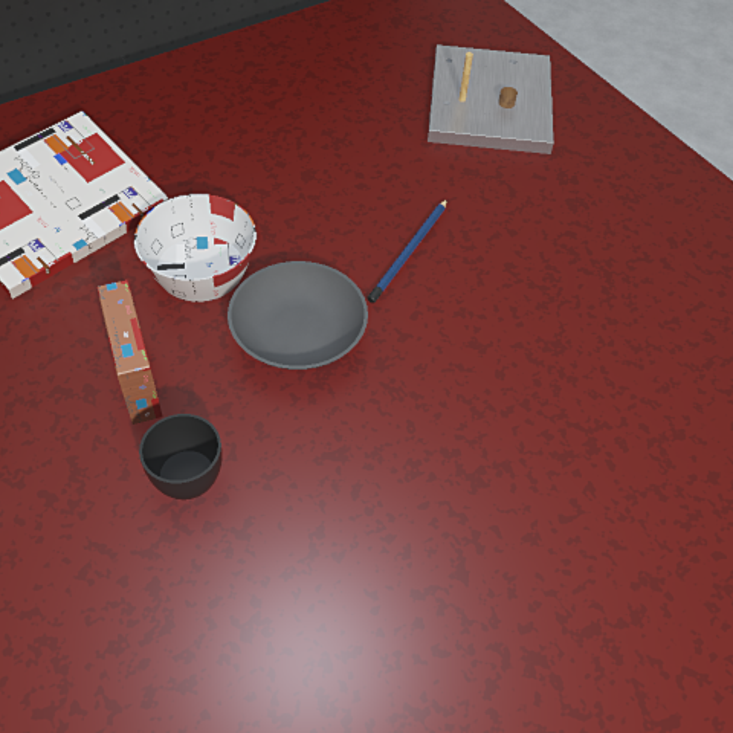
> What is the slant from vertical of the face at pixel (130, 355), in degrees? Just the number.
90
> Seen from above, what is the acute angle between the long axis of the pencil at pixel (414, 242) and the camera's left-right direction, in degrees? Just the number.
60
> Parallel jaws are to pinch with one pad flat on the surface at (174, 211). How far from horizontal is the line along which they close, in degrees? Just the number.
15
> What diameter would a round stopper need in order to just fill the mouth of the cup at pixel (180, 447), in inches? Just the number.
2.1
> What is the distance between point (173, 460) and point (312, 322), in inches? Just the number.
6.7
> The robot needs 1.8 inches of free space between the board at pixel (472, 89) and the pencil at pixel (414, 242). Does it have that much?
Yes.
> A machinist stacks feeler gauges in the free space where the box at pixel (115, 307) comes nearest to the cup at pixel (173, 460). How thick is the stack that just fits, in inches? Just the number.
1.2
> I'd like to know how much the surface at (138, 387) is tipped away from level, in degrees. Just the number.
90
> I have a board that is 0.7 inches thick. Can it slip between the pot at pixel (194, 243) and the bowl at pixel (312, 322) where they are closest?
No.
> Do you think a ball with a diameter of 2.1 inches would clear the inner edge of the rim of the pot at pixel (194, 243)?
Yes.
